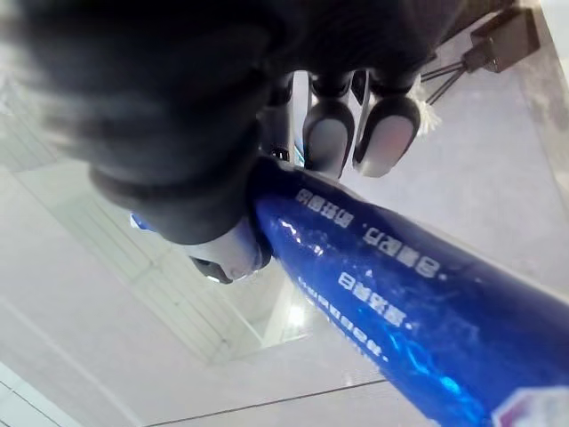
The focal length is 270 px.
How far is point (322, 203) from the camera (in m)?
0.07
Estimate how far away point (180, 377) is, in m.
0.85
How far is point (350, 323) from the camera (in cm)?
7.0
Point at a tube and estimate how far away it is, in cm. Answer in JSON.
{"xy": [390, 284], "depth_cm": 6.3}
